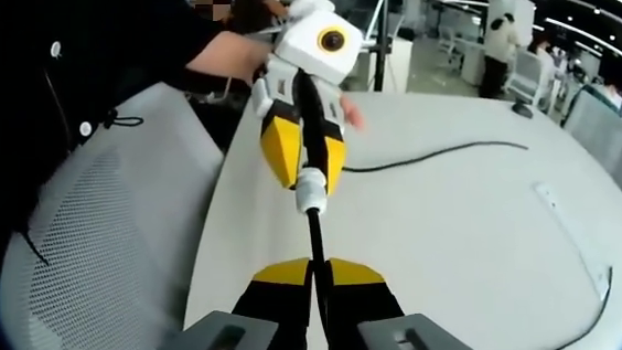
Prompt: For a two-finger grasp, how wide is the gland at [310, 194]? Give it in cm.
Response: 1.9

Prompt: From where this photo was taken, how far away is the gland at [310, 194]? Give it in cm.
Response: 14.1

